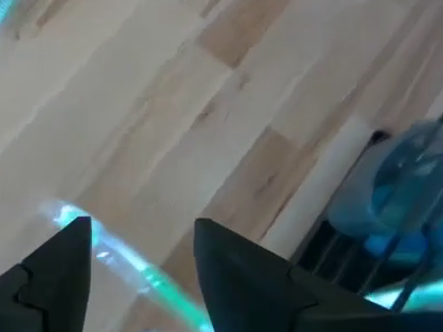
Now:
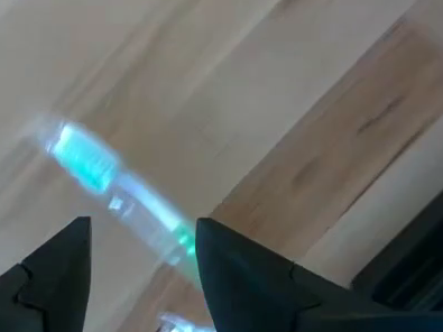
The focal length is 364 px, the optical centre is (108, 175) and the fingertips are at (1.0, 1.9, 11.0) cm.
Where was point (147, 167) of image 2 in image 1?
[122, 231]
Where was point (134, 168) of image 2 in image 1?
[112, 232]
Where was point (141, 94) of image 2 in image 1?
[115, 182]
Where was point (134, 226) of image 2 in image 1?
[115, 269]
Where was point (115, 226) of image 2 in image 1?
[102, 270]
